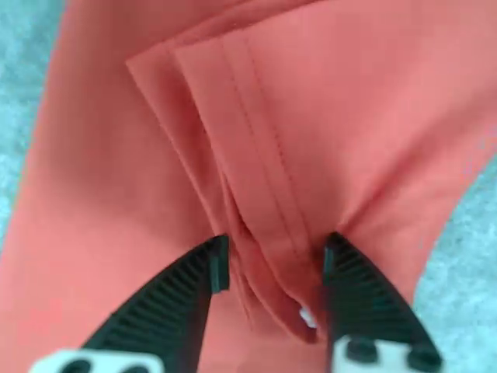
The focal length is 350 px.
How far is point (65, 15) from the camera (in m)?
0.102
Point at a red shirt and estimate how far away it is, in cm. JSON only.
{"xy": [349, 116], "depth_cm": 10.1}
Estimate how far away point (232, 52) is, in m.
0.096
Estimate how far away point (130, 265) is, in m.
0.129
